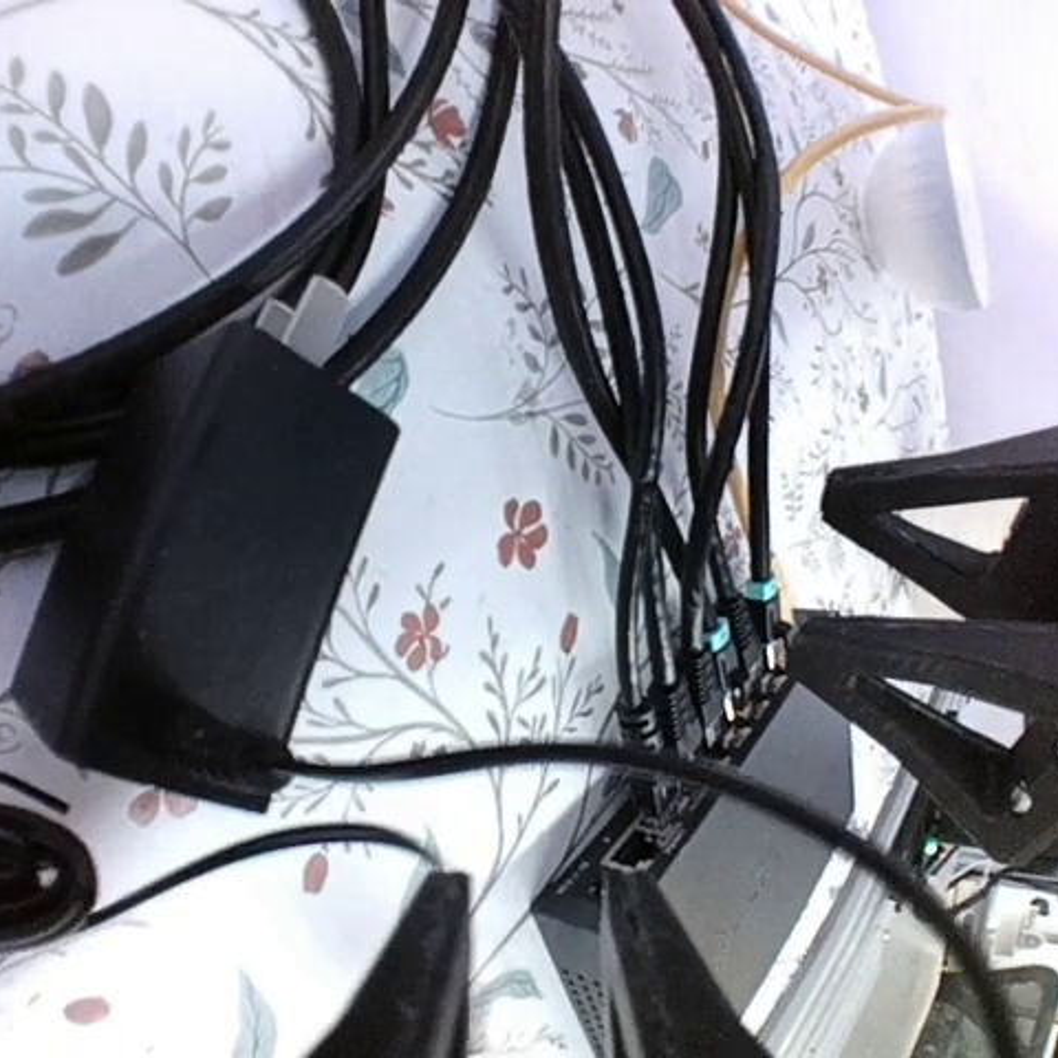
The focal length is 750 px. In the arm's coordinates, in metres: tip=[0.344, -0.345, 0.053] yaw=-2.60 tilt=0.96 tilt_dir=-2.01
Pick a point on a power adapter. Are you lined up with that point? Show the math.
Power adapter: at (186, 605)
Spot straight below the gripper: (325, 809)
Error right in the picture ≈ -0.037 m
Error up in the picture ≈ 0.042 m
Picture right, in the arm's axes = (cos(yaw), sin(yaw)) = (cos(-2.60), sin(-2.60)) = (-0.857, -0.516)
Picture up, in the arm's axes = (-sin(yaw), cos(yaw)) = (0.516, -0.857)
Move = error right × picture right + error up × picture up = -0.037 × (-0.857, -0.516) + 0.042 × (0.516, -0.857) = (0.053, -0.017) m
New position = tip + move = (0.344, -0.345) + (0.053, -0.017) = (0.397, -0.362) m
Distance to move = √(0.053² + (-0.017)²) = 0.056 m
Lined up (within 0.02 m)? 0.056 ≥ 0.02, so no
